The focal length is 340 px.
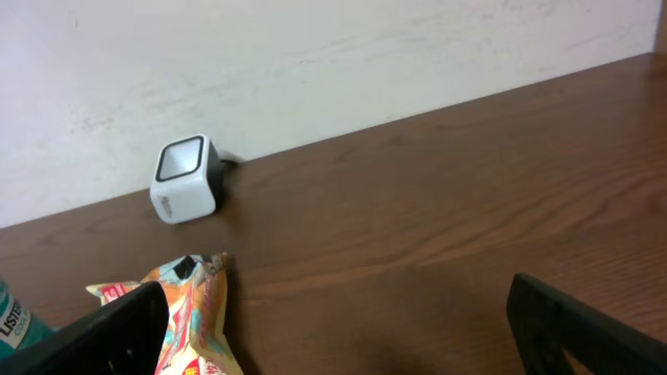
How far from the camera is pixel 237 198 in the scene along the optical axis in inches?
20.28

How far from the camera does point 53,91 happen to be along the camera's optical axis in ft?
1.804

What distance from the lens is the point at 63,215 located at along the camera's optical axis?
64.8 cm

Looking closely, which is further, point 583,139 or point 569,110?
point 569,110

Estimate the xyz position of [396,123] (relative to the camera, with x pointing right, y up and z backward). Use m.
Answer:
(0.115, 0.109, -0.589)

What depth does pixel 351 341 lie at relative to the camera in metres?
0.265

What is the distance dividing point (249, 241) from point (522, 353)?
360 millimetres

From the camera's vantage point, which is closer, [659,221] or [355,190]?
[659,221]

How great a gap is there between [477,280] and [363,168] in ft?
0.804

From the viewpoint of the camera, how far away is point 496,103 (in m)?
0.551

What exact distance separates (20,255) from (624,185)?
2.726 feet

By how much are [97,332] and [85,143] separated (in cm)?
66.2

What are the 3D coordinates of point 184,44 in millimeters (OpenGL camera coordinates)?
(-227, 221, -524)

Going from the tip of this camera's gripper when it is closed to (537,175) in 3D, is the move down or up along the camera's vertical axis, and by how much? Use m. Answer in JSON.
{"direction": "up", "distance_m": 0.046}

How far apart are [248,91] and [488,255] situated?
442 mm

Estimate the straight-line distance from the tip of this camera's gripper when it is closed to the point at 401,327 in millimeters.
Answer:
192

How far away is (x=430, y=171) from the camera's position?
0.433m

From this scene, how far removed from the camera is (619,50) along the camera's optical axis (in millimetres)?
558

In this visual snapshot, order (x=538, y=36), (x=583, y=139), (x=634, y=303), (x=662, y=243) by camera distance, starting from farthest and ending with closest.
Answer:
1. (x=538, y=36)
2. (x=583, y=139)
3. (x=662, y=243)
4. (x=634, y=303)

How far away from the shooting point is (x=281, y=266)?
14.17 inches

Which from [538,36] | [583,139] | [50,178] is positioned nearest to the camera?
[583,139]

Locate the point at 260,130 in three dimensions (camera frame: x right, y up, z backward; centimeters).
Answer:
(-12.5, 9.8, -60.0)

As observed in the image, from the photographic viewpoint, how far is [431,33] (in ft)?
1.743

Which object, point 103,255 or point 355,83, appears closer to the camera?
point 103,255

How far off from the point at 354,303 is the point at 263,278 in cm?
10.8

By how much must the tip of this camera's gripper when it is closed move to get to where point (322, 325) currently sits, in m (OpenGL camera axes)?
(-0.006, -0.083, -0.189)

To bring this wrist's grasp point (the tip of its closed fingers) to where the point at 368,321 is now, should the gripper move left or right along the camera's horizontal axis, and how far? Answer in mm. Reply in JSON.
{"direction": "right", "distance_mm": 31}
